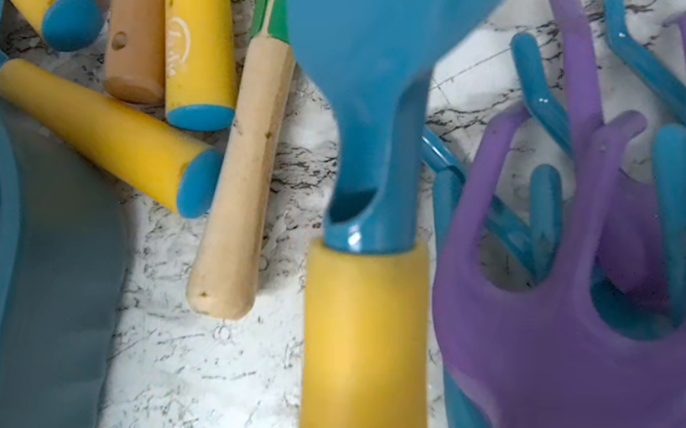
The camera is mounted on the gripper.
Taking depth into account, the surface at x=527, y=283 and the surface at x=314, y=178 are 3.2 inches apart.
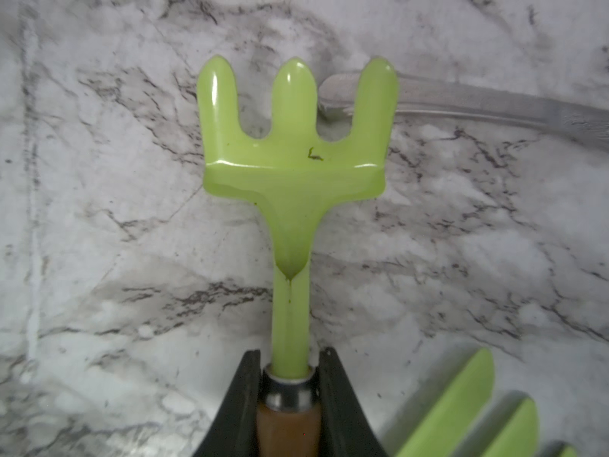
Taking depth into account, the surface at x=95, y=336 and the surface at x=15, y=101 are 4.1 inches apart.
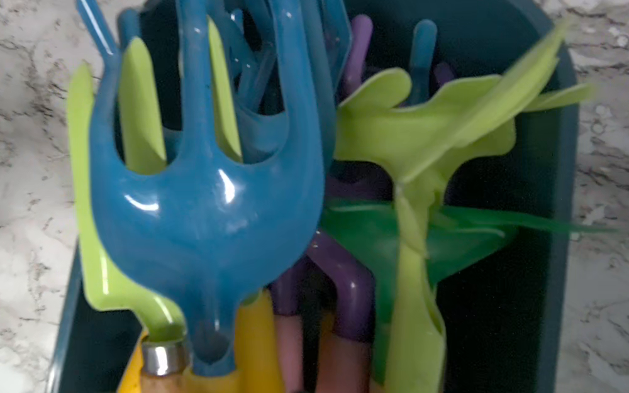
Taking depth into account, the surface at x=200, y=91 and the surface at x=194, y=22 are 0.7 inches apart.
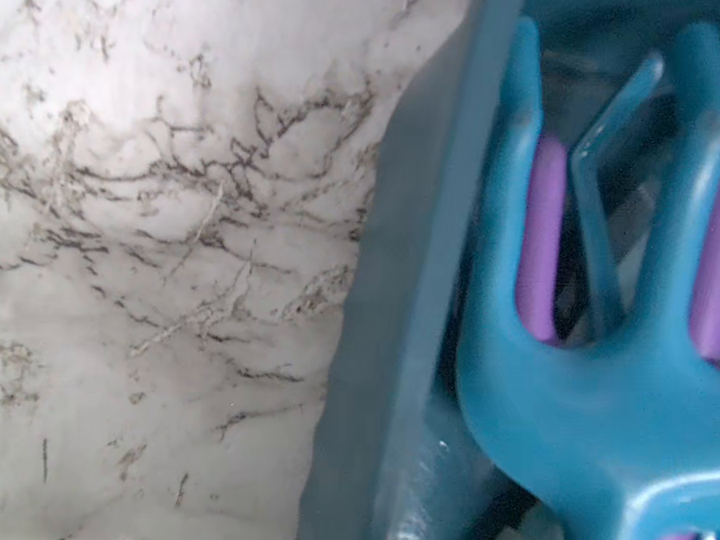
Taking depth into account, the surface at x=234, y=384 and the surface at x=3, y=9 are 3.9 inches apart.
